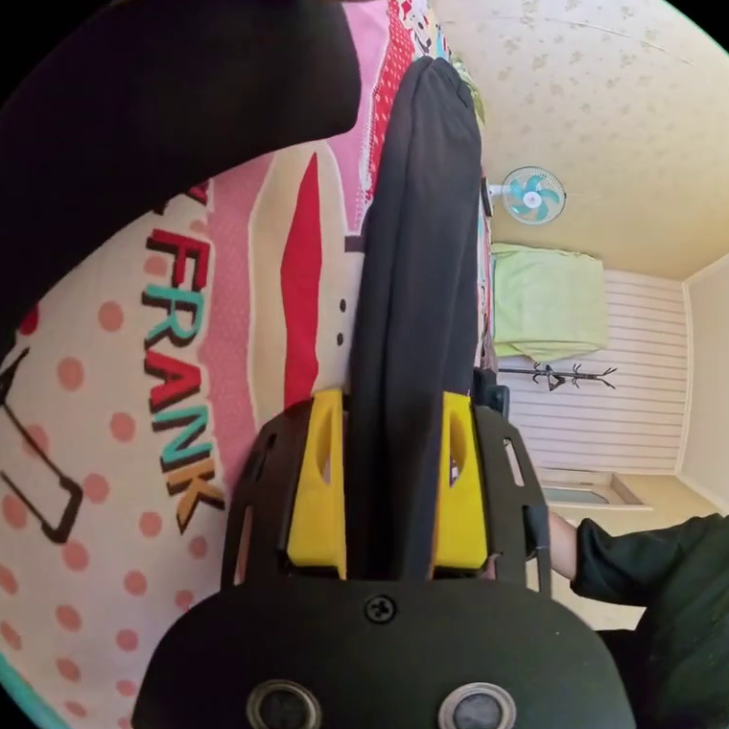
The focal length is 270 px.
Q: How far is pixel [199, 199] from me, looking through this camera? (in mm) Leave out the unit.
A: 78
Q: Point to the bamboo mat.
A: not in view
Q: Based on this photo, what's the distance between pixel [245, 254] and pixel [213, 460]? (in mm) Leave out the unit.
A: 78
